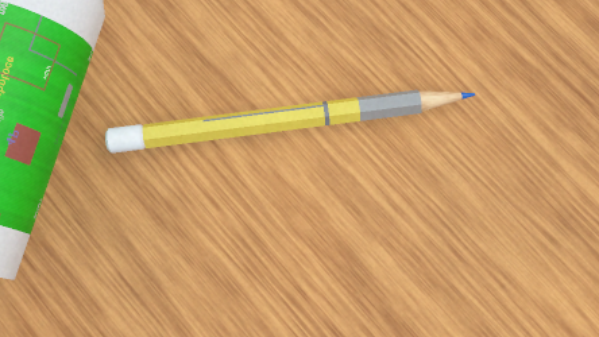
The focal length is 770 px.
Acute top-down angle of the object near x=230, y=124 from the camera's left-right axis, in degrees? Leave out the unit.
7
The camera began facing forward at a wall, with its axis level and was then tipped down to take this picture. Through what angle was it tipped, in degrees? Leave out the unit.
79
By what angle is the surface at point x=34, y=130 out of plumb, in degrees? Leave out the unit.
30
